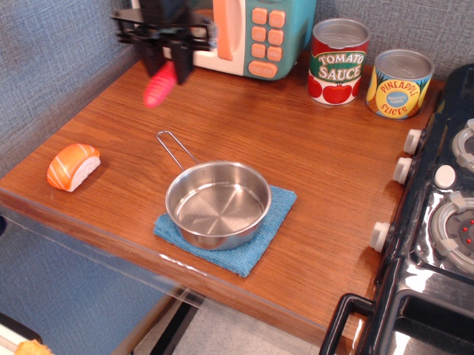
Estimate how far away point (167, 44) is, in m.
0.429
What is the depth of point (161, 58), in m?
0.458
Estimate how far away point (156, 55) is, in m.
0.448
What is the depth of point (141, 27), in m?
0.427
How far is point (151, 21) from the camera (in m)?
0.406
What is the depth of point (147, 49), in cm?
43.1
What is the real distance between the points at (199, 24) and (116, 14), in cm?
8.7
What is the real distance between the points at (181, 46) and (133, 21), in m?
0.051
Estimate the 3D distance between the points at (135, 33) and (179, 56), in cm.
4.9
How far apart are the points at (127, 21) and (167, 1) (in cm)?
4.7
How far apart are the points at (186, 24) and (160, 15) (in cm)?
2.4
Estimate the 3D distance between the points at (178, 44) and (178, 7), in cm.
3.6
